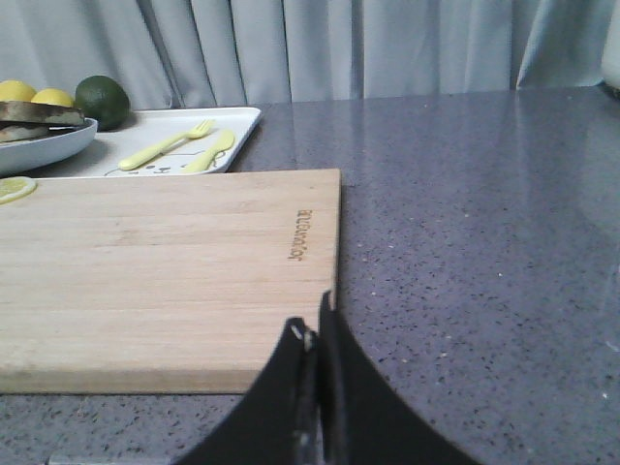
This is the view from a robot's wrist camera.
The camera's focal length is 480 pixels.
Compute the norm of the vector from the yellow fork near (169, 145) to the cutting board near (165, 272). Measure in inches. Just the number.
11.5
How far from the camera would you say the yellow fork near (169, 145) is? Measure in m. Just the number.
0.539
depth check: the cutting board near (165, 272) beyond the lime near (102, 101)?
no
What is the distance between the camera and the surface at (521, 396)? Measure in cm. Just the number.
20.0
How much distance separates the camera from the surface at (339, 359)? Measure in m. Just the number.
0.089
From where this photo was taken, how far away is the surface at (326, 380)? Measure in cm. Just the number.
8.6
